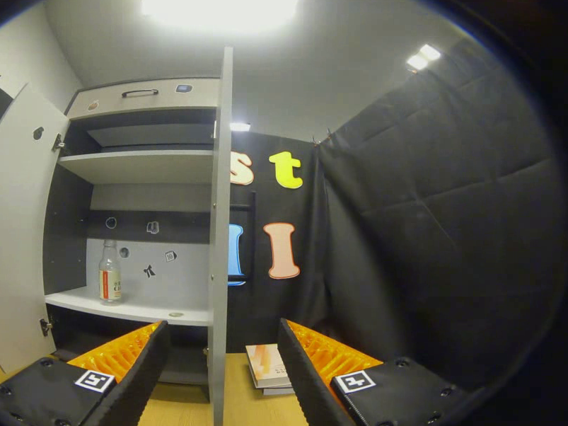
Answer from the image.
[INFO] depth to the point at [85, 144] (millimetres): 539
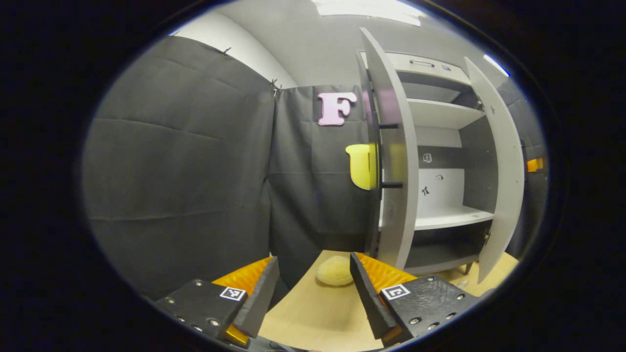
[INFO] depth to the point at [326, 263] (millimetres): 613
